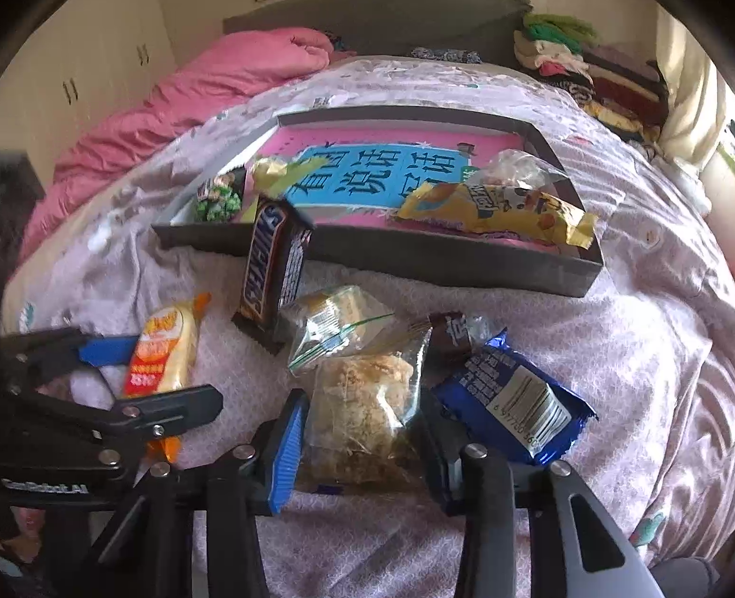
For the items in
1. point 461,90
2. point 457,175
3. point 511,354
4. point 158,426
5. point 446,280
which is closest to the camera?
point 158,426

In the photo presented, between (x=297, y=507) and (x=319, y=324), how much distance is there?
3.06 inches

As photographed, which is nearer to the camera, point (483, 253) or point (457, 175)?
point (483, 253)

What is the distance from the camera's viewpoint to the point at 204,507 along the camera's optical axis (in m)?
0.056

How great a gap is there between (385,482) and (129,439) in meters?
0.094

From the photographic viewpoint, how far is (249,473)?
0.064m

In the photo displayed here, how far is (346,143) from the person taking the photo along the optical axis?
27.6 centimetres

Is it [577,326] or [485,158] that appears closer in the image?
[577,326]

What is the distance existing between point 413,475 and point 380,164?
231 millimetres

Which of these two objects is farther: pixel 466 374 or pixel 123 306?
pixel 123 306

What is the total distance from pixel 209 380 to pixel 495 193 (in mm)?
182

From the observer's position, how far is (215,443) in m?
0.110

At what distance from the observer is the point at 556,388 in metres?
0.090

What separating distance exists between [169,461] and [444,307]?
0.522 ft

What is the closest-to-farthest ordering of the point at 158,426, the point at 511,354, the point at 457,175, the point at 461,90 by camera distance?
the point at 158,426, the point at 511,354, the point at 457,175, the point at 461,90

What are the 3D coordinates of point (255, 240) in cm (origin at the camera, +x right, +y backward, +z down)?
(-5.3, -13.0, -2.8)

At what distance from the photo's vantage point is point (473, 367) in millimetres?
112

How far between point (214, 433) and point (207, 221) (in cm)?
15.0

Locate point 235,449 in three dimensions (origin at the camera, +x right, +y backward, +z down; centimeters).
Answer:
(-3.9, -7.1, 4.4)

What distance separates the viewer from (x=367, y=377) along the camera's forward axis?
0.334 feet

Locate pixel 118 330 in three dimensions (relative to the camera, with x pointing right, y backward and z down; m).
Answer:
(-0.172, -0.146, 0.018)

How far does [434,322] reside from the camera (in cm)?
13.2

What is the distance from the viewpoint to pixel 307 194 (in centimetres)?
21.6
